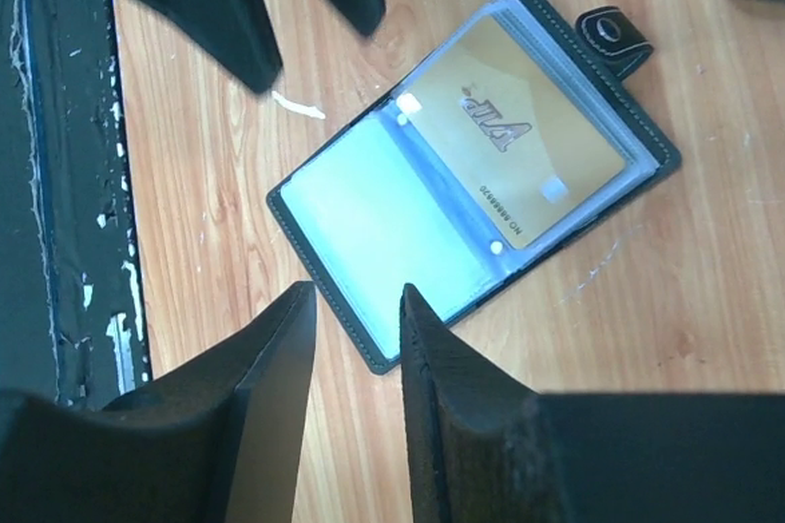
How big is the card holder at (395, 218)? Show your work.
Real size ≈ 17.3 cm
Edges: (311, 273), (645, 40)
Size in the image = √((645 − 311)² + (273 − 40)²) = 407 px
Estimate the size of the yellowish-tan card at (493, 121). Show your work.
Real size ≈ 8.5 cm
Edges: (437, 59), (573, 208)
Size in the image = √((573 − 437)² + (208 − 59)²) = 202 px
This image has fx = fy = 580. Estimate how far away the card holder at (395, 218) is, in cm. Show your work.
Distance from the camera = focal length × real size / size in the image = 580 × 17.3 / 407 = 24.7 cm
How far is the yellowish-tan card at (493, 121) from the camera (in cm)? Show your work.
Distance from the camera = focal length × real size / size in the image = 580 × 8.5 / 202 = 24.4 cm
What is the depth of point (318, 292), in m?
0.279
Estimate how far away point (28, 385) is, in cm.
34.3
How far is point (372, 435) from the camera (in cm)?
26.6
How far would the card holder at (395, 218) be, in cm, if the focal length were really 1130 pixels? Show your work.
Distance from the camera = focal length × real size / size in the image = 1130 × 17.3 / 407 = 48.0 cm
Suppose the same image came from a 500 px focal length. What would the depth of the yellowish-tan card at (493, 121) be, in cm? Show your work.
Distance from the camera = focal length × real size / size in the image = 500 × 8.5 / 202 = 21.0 cm
